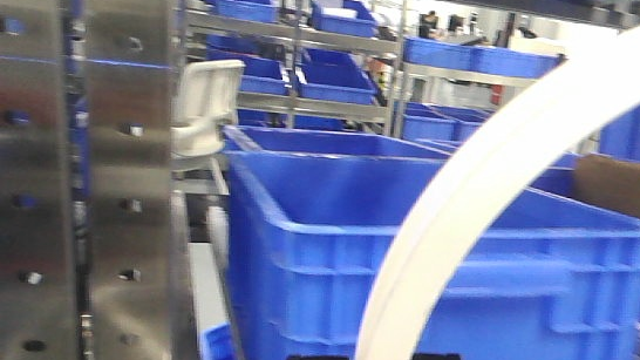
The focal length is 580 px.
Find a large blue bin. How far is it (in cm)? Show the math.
Pixel: (300, 137)
Edges: (227, 137), (435, 149)
Size in the image = √((435 - 227)² + (149 - 137)²) = 208 px
True size ≈ 35.3 cm
Distance from the camera = focal length × true size / size in the image = 580 × 35.3 / 208 = 98.4 cm
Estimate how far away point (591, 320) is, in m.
0.464
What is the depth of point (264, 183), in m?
0.756
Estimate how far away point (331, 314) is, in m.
0.388
